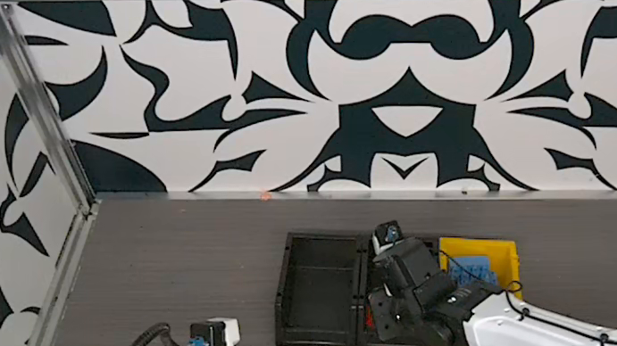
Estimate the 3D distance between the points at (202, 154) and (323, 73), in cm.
27.9
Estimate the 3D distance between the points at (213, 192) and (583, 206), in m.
0.693
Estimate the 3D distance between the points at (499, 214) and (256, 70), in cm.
51.1
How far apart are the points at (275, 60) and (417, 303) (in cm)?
52.6
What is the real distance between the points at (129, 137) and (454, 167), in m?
0.583
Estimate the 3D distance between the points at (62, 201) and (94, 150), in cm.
11.6
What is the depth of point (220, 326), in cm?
73.9
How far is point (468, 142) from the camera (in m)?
1.195
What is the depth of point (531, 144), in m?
1.211
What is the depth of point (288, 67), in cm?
108.7
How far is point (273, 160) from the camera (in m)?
1.228
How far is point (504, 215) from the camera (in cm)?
127.4
